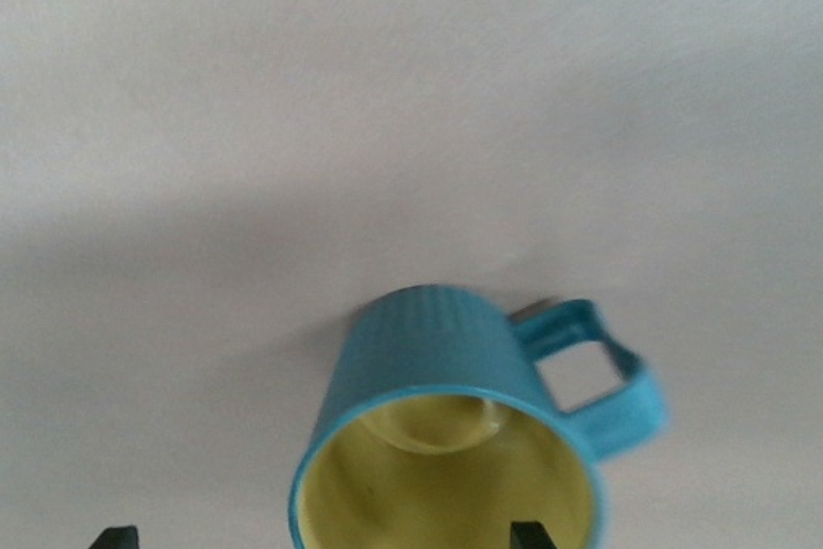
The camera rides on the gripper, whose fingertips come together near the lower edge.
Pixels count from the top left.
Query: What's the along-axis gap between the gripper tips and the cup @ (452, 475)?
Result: 8.1 cm
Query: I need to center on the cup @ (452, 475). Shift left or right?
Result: right
